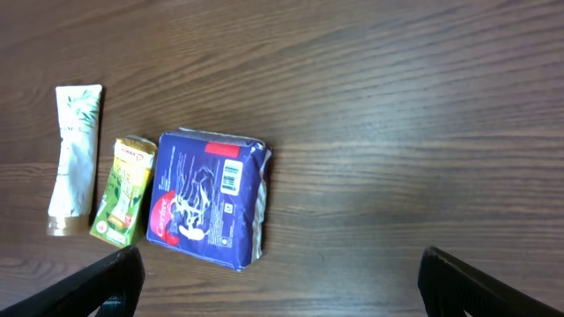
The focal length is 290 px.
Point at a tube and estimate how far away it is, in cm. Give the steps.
Location: (77, 97)
Edges: (69, 234), (79, 87)
Span in pixels = sqrt((79 - 69)**2 + (234 - 87)**2) = 147 px
Real span ~ 21.0 cm
Distance = focal length * real span / span in pixels = 290 * 21.0 / 147 = 41.4 cm
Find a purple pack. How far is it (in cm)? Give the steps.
Location: (208, 199)
Edges: (202, 258), (218, 134)
Span in pixels = sqrt((218 - 202)**2 + (258 - 134)**2) = 125 px
Real span ~ 12.9 cm
Distance = focal length * real span / span in pixels = 290 * 12.9 / 125 = 29.9 cm
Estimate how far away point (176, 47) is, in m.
0.372
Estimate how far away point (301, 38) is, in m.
0.315
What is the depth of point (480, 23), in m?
0.259
